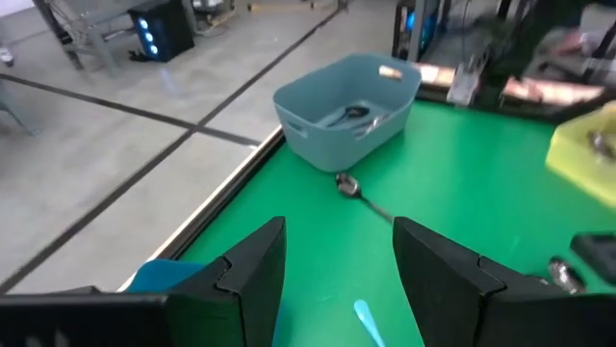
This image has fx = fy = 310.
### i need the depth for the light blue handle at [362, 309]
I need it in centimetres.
39.4cm

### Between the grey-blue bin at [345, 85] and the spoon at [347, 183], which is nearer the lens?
the spoon

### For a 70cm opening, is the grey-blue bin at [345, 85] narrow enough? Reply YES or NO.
YES

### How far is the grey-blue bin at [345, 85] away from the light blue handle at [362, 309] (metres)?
0.483m

